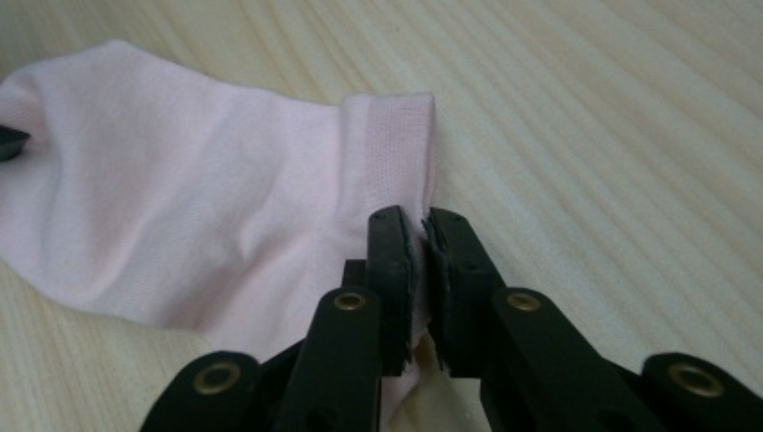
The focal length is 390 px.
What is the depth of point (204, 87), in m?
0.114
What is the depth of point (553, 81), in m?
0.126
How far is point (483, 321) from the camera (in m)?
0.076
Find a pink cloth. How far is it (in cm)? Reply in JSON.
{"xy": [195, 186], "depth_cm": 9.9}
